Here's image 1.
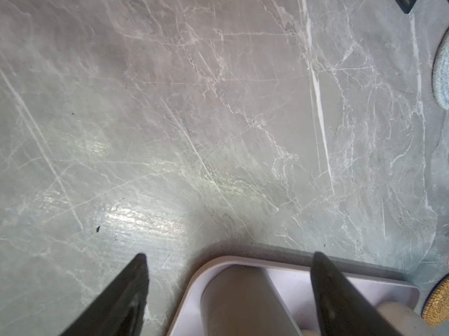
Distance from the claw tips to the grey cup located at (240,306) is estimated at 13 centimetres.
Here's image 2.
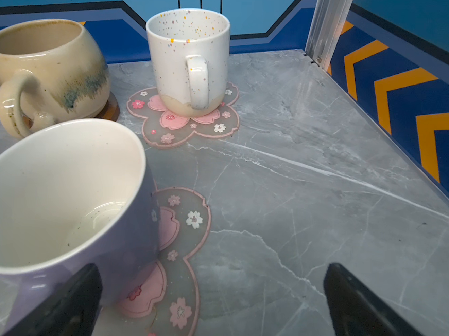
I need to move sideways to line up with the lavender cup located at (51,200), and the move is 12 centimetres left.
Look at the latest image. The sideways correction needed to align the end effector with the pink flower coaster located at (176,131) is 5 centimetres left.
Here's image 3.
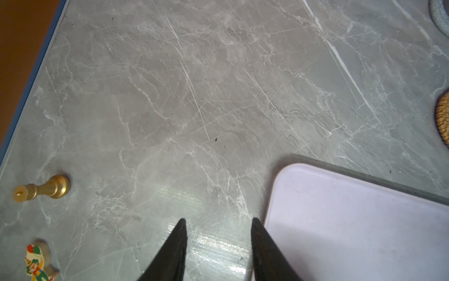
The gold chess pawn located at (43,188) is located 24 centimetres from the end effector's fingertips.
